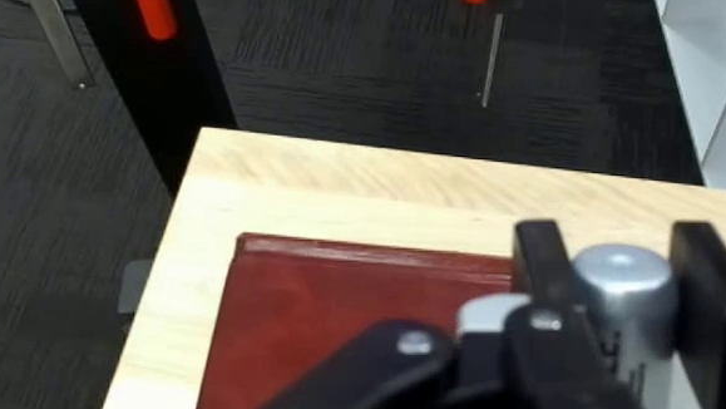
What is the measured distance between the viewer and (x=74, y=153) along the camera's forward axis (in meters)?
1.449

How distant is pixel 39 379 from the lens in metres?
1.266

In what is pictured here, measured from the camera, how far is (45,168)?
143.6 centimetres

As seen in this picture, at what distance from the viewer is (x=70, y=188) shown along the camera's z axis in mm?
1415

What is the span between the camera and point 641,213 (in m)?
0.352

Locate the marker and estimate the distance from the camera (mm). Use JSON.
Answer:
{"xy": [625, 275], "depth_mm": 154}

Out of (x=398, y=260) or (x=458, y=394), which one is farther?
(x=398, y=260)

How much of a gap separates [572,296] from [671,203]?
0.236 meters

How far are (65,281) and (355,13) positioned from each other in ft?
2.068

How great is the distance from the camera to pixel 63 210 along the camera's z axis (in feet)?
4.586

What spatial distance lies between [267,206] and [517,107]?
1.126 metres

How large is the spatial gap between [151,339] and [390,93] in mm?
1158

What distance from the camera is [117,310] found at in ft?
4.041

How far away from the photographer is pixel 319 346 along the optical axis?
29.4cm

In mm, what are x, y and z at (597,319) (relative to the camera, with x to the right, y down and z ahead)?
(40, 20, 155)

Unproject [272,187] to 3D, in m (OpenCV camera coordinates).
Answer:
(-0.035, -0.007, 0.372)

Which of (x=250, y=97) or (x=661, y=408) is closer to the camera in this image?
(x=661, y=408)

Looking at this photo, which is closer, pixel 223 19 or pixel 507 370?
pixel 507 370
